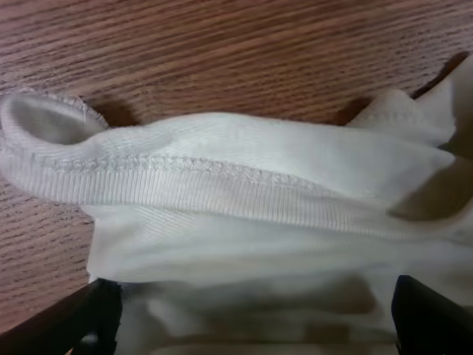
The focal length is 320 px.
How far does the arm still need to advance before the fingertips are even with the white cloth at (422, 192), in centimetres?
Approximately 2.2 centimetres

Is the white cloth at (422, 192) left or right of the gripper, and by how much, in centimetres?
5.5 centimetres to the right

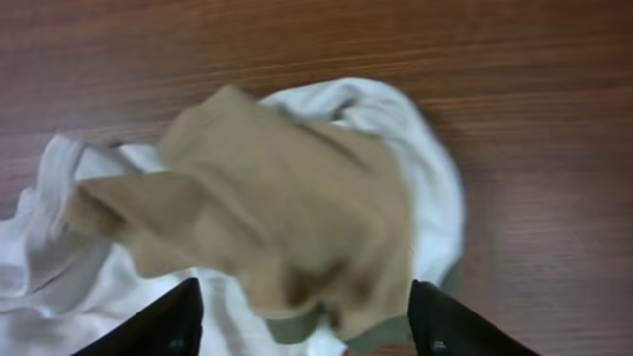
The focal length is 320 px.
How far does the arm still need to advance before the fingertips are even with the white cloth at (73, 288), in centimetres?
Approximately 4.1 centimetres

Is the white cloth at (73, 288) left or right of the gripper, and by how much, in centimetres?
11.3 centimetres to the left

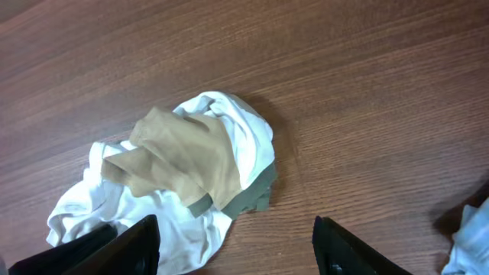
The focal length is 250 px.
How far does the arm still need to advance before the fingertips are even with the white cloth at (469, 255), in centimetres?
Approximately 5.9 centimetres

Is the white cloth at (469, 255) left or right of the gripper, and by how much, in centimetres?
16.9 centimetres to the right

